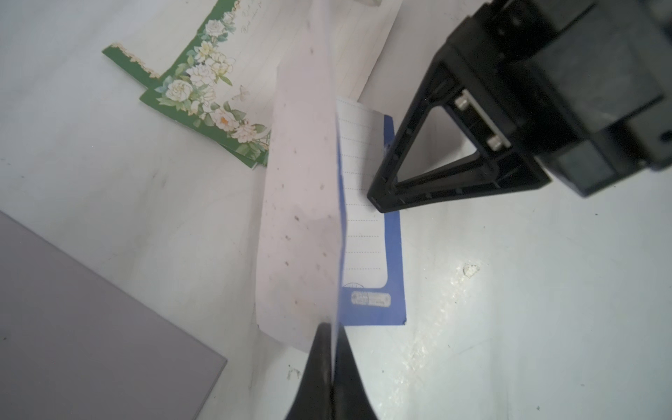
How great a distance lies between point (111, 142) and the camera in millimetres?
151

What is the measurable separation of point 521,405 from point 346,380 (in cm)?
14.1

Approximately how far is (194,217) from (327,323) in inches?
4.10

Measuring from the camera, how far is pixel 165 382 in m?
0.127

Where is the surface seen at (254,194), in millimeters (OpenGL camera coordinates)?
(-50, 6, -150)

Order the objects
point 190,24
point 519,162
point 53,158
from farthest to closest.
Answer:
point 190,24 > point 53,158 > point 519,162

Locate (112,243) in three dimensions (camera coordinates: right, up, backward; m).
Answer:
(-0.130, -0.022, -0.139)

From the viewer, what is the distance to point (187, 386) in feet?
0.419

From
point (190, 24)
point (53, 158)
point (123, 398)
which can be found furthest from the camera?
point (190, 24)

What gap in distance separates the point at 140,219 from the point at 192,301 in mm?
57

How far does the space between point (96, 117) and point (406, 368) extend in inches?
9.58

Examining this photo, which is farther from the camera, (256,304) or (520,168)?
(256,304)

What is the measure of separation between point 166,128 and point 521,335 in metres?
0.255

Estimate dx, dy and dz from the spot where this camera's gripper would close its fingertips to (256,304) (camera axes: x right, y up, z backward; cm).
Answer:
(-4.4, -0.3, -3.9)

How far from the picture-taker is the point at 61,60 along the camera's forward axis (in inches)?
6.28

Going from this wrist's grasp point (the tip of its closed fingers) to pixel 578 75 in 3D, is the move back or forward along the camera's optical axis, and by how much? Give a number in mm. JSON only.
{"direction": "back", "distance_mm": 37}

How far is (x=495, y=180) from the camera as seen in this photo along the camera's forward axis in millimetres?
96

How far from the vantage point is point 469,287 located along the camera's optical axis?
0.482ft

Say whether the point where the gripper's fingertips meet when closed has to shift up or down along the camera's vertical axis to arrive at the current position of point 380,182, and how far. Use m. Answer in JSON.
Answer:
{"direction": "up", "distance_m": 0.062}

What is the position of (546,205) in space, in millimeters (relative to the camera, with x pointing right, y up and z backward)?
(146, -1, -161)

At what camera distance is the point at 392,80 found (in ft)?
0.563

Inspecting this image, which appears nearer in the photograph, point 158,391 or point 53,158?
point 158,391

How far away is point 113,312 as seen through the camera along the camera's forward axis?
13.2cm

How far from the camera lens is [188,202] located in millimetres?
146

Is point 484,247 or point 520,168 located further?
point 484,247

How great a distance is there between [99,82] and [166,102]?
0.050m

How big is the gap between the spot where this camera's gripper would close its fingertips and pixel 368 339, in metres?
0.053
